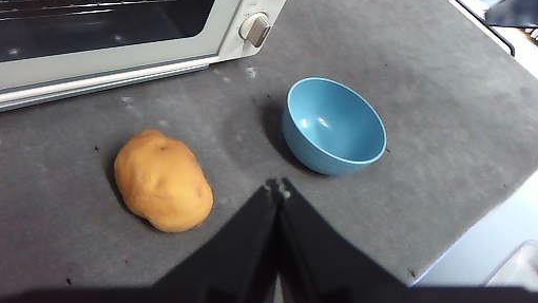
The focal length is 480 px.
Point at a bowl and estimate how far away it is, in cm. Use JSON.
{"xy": [332, 125], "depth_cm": 56.9}
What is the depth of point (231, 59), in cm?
55.8
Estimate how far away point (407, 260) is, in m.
0.495
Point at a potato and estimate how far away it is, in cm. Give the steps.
Pixel: (161, 180)
Opposite edges: (137, 133), (184, 231)
Apparent span = √((184 - 137)² + (231 - 133)²) = 109 px
True span ≈ 9.0 cm
Depth = focal length · true span / apparent span = 480 · 9.0 / 109 = 39.6 cm
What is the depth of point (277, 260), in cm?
11.5
